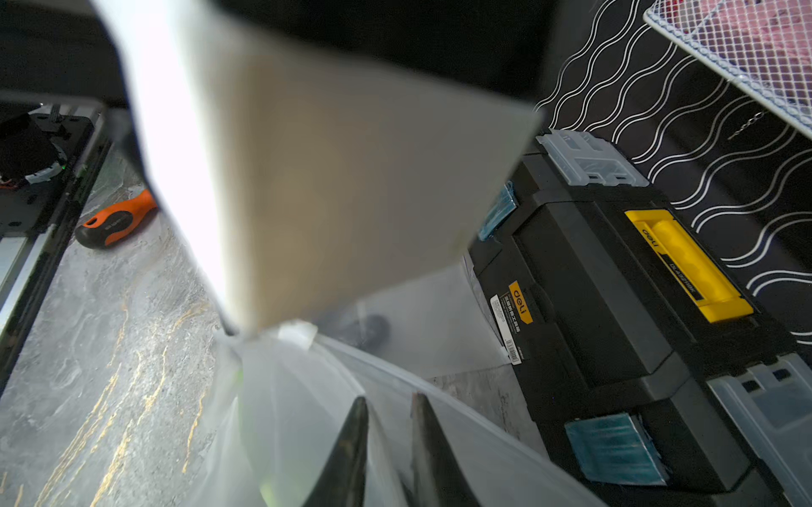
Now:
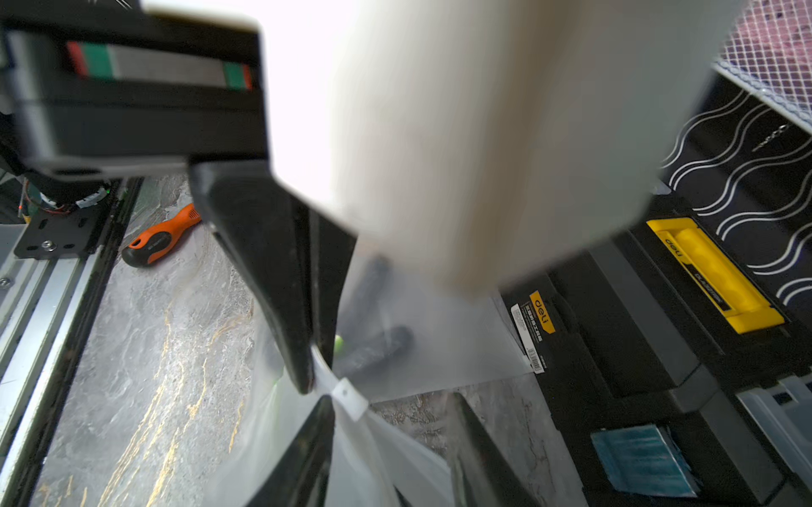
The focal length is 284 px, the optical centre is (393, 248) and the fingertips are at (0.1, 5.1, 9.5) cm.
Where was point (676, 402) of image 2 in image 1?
[648, 389]
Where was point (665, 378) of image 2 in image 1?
[638, 366]
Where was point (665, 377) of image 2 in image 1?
[638, 365]
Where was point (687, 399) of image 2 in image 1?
[659, 386]
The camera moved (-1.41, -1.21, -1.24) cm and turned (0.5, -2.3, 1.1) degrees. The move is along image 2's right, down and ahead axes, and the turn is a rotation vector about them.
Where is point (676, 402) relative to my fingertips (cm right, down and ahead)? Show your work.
In image 1: (648, 389)
Lens distortion: small, but non-square pixels can throw off triangulation
Estimated depth ≈ 22.5 cm
Right of the camera ≈ 22.4 cm
Down from the camera ≈ 11.4 cm
From the fingertips = (right, down, depth) - fingertips = (22.4, 11.4, 22.5) - (0.1, 5.1, 9.5) = (22.3, 6.3, 13.0) cm
Is that point where the fingertips would close? no
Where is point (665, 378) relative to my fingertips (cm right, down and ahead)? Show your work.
In image 1: (638, 366)
Lens distortion: small, but non-square pixels can throw off triangulation
Estimated depth ≈ 23.4 cm
Right of the camera ≈ 22.4 cm
Down from the camera ≈ 10.1 cm
From the fingertips = (right, down, depth) - fingertips = (22.4, 10.1, 23.4) - (0.1, 5.1, 9.5) = (22.3, 5.0, 13.9) cm
Is that point where the fingertips would close? no
